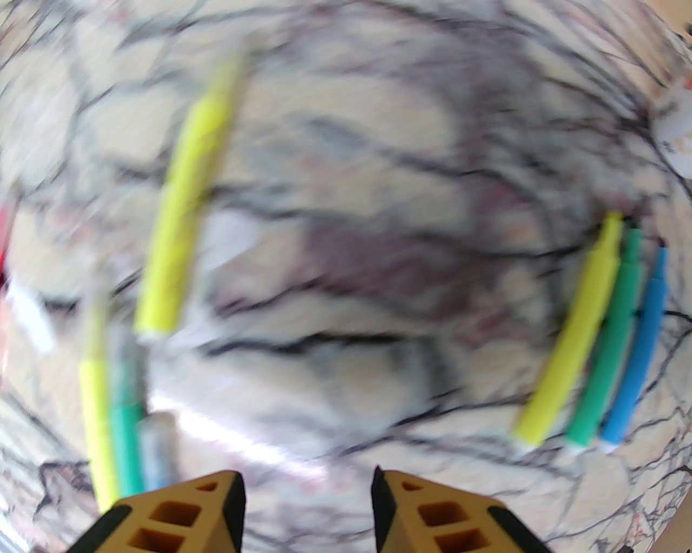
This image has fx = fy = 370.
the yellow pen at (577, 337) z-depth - 124 millimetres
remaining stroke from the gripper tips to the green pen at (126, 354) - 52 millimetres
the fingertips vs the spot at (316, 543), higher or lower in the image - Higher
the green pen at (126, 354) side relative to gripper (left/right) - Left
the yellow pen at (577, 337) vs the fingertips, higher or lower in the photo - Higher
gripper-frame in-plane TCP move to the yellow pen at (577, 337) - Right: 114 millimetres, then up: 6 millimetres
